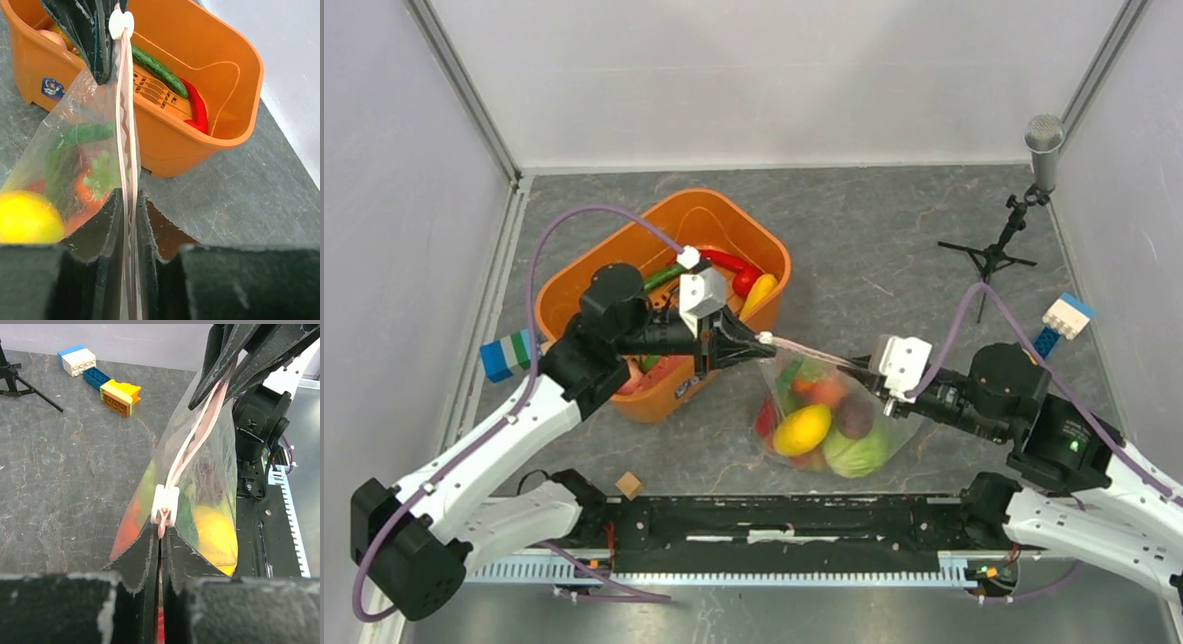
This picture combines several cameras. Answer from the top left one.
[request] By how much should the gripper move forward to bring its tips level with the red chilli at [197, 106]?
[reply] Something like 35.4 centimeters.
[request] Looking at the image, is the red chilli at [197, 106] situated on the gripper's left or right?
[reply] My answer: right.
